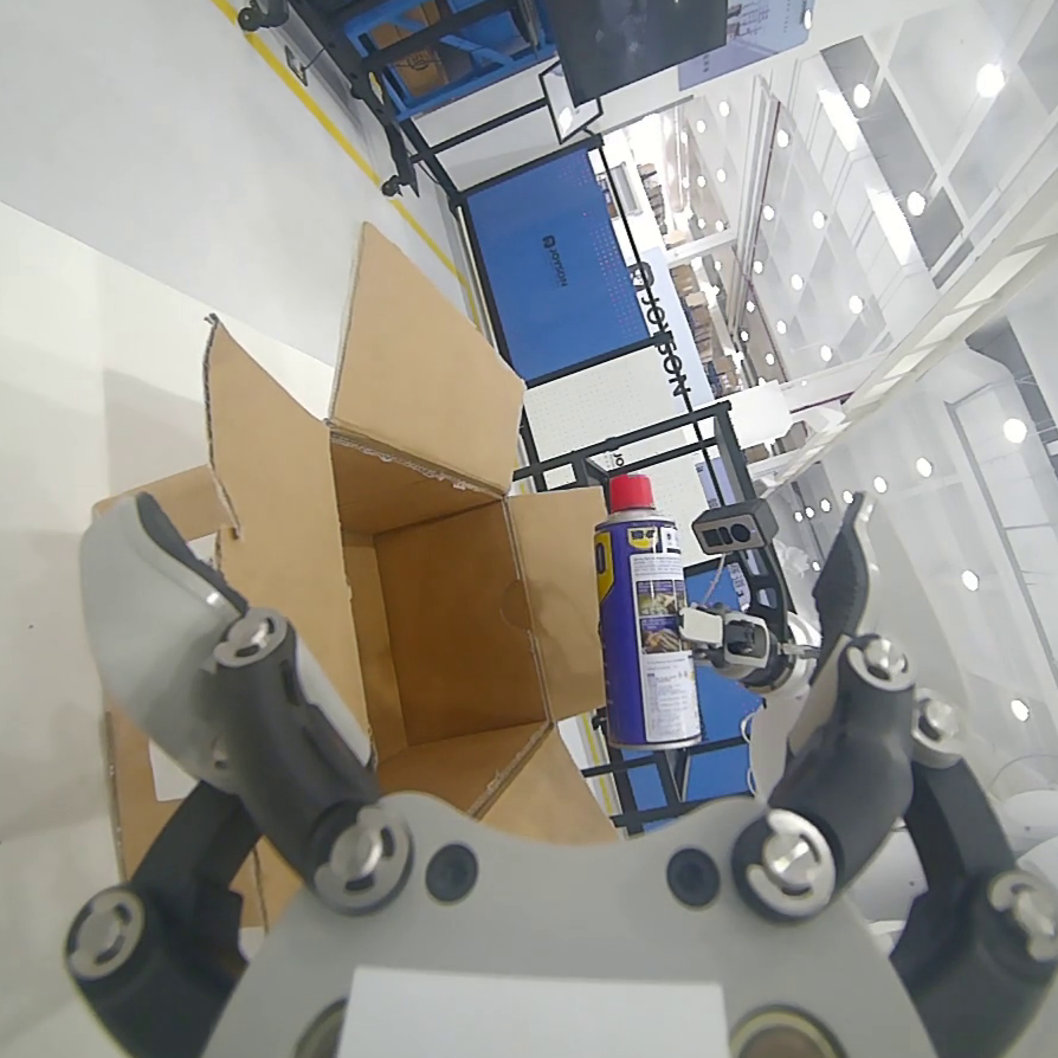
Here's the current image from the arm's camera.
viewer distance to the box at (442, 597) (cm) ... 52.6
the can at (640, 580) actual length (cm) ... 19.5
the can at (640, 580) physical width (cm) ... 6.0
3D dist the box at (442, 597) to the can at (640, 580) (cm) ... 21.3
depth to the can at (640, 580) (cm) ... 40.3
